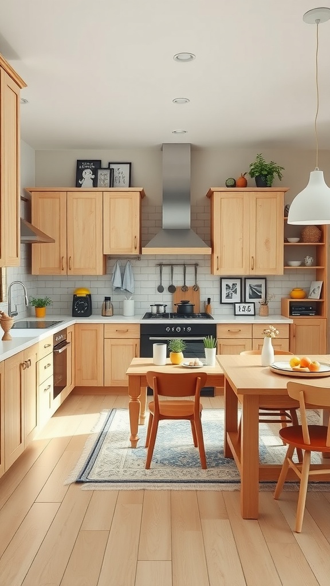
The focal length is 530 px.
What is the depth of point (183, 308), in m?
6.273
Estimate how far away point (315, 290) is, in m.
6.293
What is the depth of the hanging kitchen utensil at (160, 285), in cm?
652.0
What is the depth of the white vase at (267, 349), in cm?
369.1
